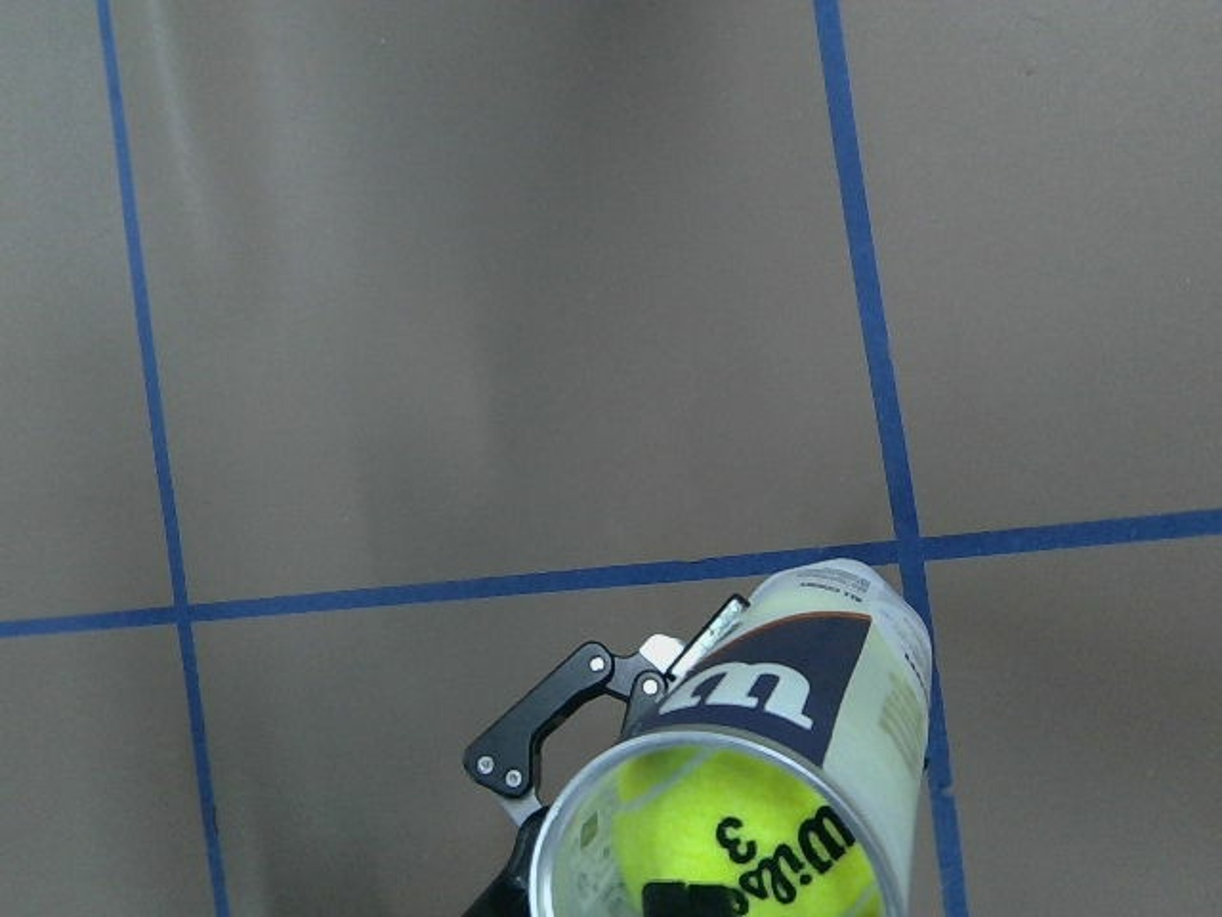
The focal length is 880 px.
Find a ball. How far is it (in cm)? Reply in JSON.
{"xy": [718, 822], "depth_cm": 18.8}
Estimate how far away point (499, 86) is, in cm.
43.2
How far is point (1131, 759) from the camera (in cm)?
35.1
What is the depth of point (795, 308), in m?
0.389
